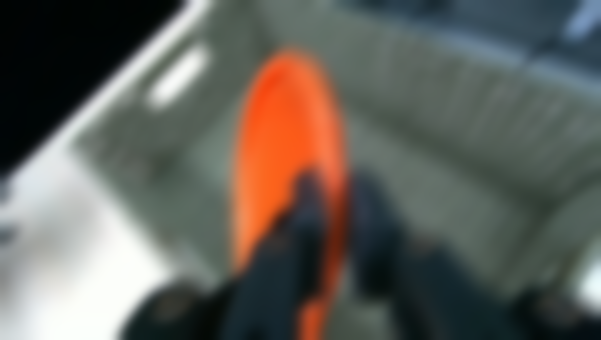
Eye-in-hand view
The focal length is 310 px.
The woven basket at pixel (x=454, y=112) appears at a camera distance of 28.5cm.
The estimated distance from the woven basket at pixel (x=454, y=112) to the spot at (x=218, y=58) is 26.8cm.
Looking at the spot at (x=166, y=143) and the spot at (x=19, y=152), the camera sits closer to the spot at (x=166, y=143).
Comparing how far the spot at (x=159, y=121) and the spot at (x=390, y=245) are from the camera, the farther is the spot at (x=159, y=121).
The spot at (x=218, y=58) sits 37.0cm from the camera.
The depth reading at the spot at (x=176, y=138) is 39.1cm.
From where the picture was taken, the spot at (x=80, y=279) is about 37.7cm away.
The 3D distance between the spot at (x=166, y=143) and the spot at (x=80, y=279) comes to 19.8cm.
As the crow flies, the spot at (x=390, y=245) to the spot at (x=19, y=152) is 82.0cm.
